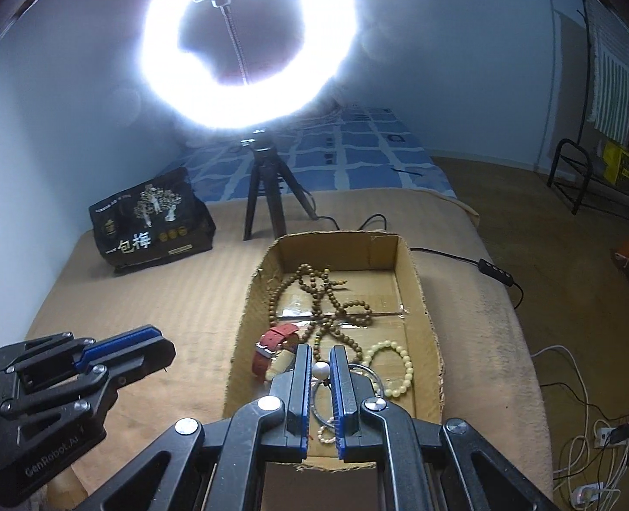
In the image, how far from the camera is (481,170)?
137.5 centimetres

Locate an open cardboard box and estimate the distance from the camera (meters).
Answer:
[423,314], 0.238 meters

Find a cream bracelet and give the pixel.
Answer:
(394, 366)

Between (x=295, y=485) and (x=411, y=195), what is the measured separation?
1.729 feet

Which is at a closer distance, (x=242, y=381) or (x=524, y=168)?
(x=242, y=381)

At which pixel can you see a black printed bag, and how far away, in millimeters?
(154,228), 408 millimeters

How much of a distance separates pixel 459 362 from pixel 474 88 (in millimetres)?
1687

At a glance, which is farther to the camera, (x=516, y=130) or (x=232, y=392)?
(x=516, y=130)

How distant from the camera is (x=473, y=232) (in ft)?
1.381

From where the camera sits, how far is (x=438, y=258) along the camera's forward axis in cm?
37.5

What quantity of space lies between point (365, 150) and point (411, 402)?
72.3 centimetres

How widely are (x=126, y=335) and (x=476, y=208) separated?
4.344 feet

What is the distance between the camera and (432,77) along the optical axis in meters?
1.199

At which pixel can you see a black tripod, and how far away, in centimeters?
(274, 197), 36.1 centimeters

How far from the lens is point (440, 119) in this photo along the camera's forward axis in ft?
4.504

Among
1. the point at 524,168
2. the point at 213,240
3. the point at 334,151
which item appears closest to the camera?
the point at 213,240

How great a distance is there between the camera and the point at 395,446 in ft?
0.187

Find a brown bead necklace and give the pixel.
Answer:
(327, 301)

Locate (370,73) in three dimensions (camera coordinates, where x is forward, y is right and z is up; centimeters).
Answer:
(125.0, 31.7, 106.2)

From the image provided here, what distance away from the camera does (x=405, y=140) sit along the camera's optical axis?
33.15 inches

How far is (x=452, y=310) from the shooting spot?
30.2cm

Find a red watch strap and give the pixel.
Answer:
(273, 340)

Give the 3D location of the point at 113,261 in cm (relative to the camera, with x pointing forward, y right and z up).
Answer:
(41.4, -39.2, 0.0)
